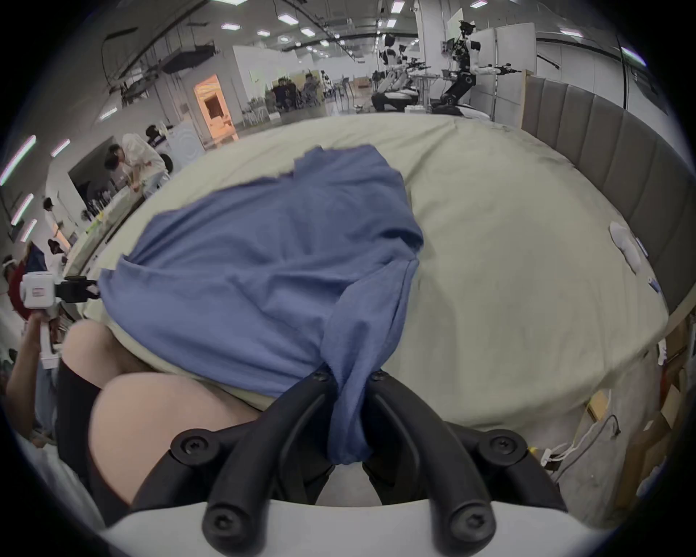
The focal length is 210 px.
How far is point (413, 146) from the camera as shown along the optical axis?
1.333ft

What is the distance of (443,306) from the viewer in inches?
6.52

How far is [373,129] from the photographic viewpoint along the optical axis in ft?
1.793

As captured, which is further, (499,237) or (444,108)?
(444,108)

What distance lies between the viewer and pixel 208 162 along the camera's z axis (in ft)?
2.311

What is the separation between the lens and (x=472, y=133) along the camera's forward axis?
48.9cm

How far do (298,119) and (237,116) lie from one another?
328.1 centimetres

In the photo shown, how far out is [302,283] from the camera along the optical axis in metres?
0.159

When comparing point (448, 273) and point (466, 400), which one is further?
point (448, 273)

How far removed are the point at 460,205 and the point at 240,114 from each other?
782.3 cm

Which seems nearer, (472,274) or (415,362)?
(415,362)

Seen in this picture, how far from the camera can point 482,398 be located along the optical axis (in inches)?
4.52

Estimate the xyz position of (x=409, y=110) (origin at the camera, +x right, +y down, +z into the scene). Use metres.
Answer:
(0.938, -2.563, 2.351)

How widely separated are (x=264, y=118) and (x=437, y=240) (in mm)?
6862

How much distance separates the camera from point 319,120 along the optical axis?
0.800m

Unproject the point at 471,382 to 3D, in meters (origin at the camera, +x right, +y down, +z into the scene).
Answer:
(0.092, 0.077, 0.124)

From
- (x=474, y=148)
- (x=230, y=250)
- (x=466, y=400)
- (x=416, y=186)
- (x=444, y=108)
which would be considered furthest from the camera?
(x=444, y=108)

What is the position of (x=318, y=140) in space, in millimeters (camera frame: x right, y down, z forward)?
(-88, -408, 519)

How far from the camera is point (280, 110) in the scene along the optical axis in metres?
4.844

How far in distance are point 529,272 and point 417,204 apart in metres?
0.168

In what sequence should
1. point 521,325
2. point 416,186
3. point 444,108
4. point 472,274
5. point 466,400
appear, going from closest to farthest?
point 466,400 < point 521,325 < point 472,274 < point 416,186 < point 444,108

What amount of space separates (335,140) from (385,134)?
0.145 meters

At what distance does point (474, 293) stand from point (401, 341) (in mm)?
85
